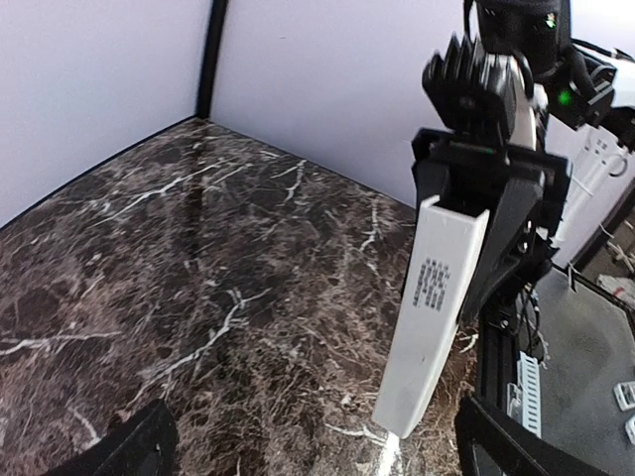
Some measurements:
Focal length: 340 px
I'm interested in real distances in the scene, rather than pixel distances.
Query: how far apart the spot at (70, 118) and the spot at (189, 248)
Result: The distance is about 315 millimeters.
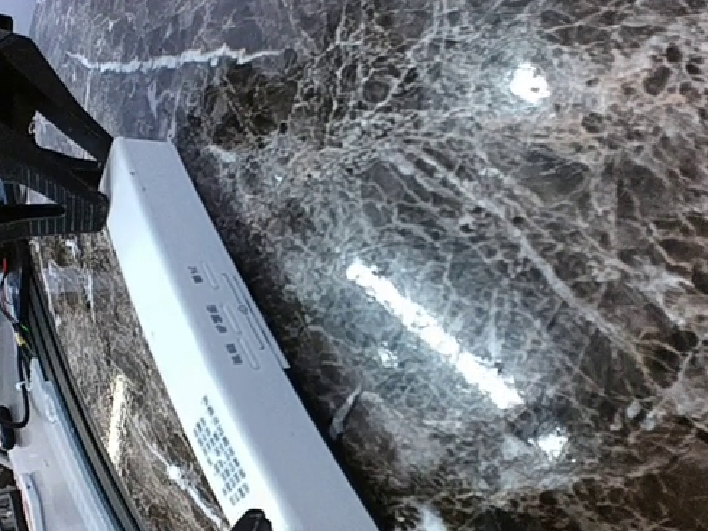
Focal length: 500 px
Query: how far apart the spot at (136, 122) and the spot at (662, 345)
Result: The distance is about 215 millimeters.
